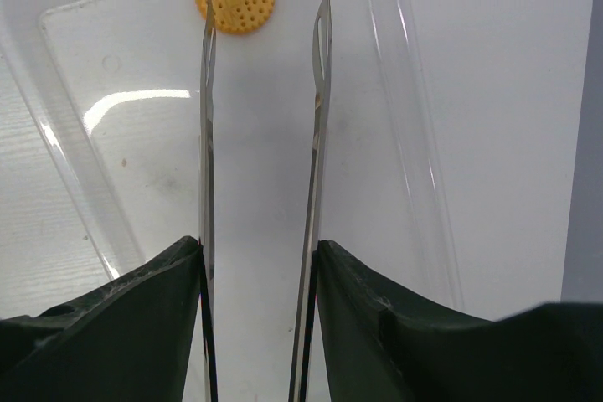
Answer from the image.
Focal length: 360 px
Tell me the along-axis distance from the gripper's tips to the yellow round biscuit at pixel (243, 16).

about 14.8 centimeters

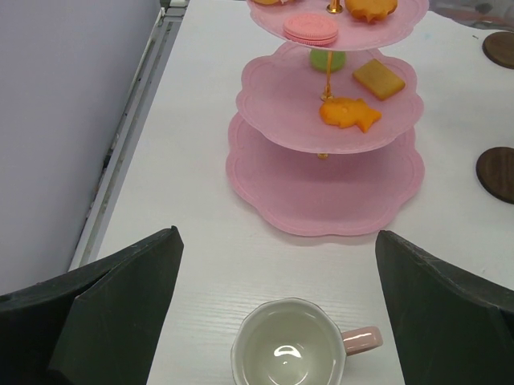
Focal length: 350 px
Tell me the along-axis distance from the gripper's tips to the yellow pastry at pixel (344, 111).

about 21.1 centimeters

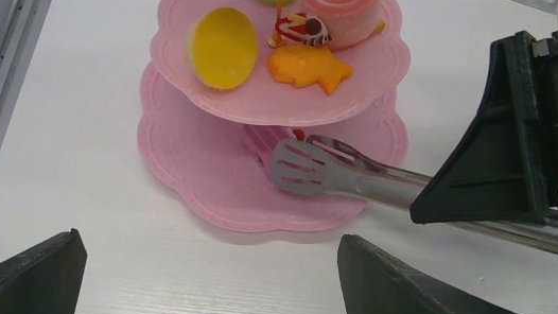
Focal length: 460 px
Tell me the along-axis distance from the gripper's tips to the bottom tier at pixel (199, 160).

about 21.6 centimeters

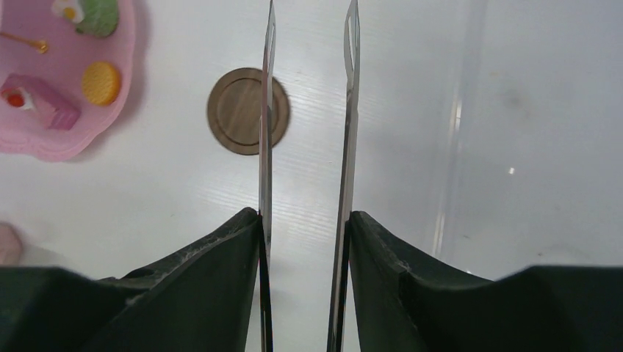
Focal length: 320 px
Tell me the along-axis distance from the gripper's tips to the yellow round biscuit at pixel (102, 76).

about 21.3 centimeters

